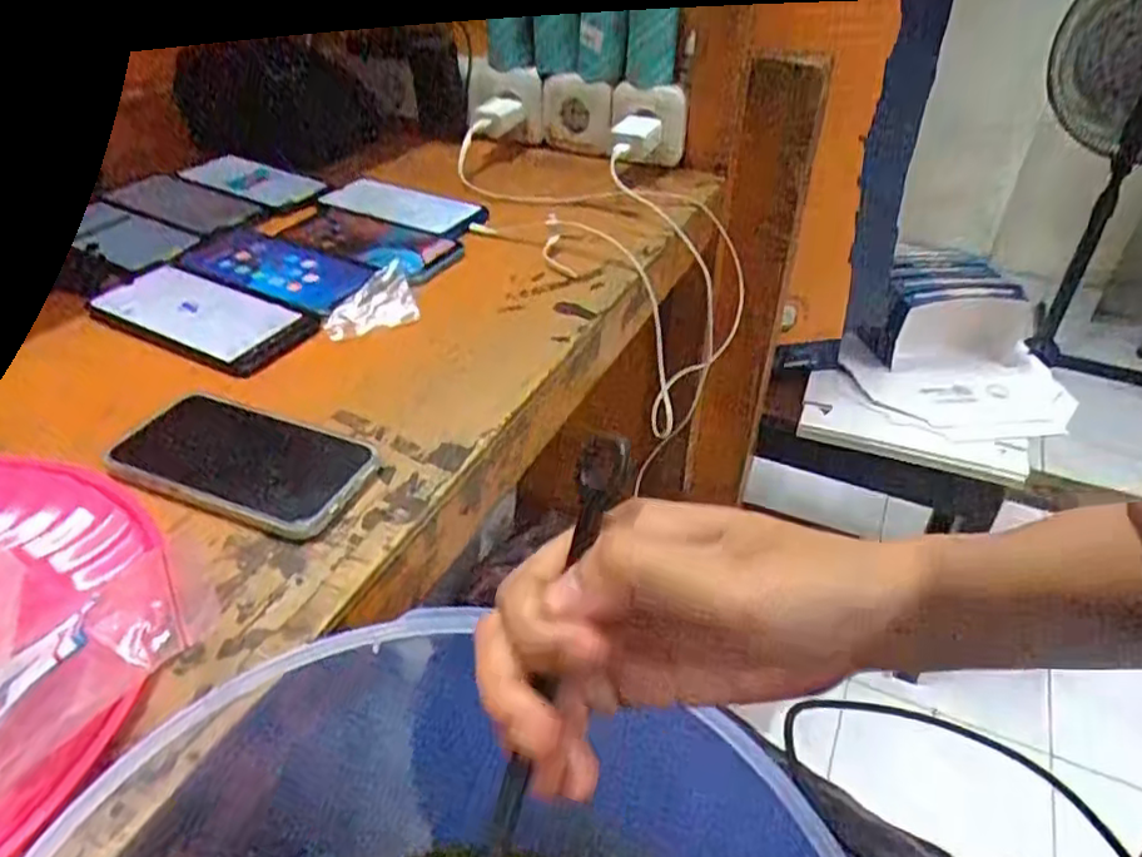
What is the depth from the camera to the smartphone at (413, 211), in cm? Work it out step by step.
Edge pixels: (338, 188), (482, 222)
True size across the line of sight ≈ 14.1 cm
Apparent size = √((482 − 338)² + (222 − 188)²) = 148 px
Focal length ≈ 750 px
Depth = focal length × true size ÷ apparent size = 750 × 14.1 ÷ 148 = 71.5 cm
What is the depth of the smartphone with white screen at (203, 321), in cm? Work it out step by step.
Edge pixels: (88, 303), (318, 326)
True size across the line of sight ≈ 17.0 cm
Apparent size = √((318 − 88)² + (326 − 303)²) = 231 px
Depth = focal length × true size ÷ apparent size = 750 × 17.0 ÷ 231 = 55.2 cm
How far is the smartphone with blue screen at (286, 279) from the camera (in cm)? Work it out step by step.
Edge pixels: (177, 262), (372, 273)
True size across the line of sight ≈ 15.8 cm
Apparent size = √((372 − 177)² + (273 − 262)²) = 195 px
Depth = focal length × true size ÷ apparent size = 750 × 15.8 ÷ 195 = 60.8 cm
